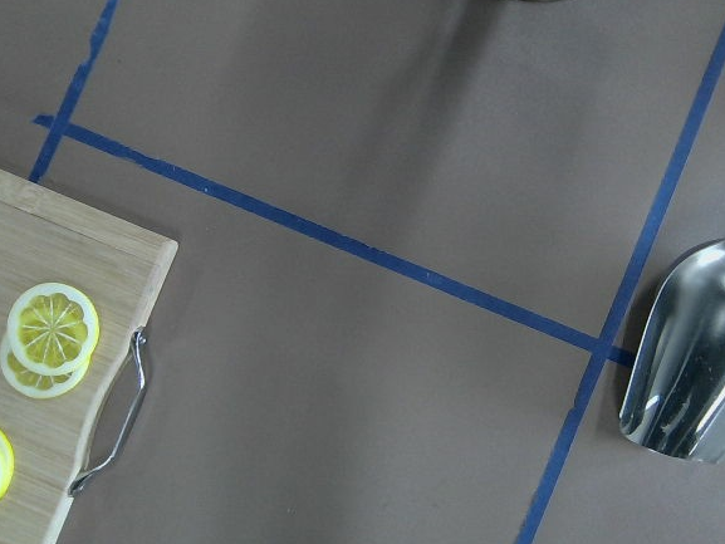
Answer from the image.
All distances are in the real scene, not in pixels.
Measure how far pixel (391,92) and pixel (621,354) are from each other.
Answer: 23.5 cm
Tell me the distance from the camera to pixel (588,137).
Answer: 38.7 cm
Where along the depth axis is pixel (621,354), counting from the camera?
Answer: 38.4 cm
What is the depth value of pixel (669,309)?
Answer: 35.8 cm
how far away is pixel (98,364) from the camera in this shot
Answer: 38.2 cm
I'd like the distance from the camera to pixel (391,92).
Answer: 39.3 cm
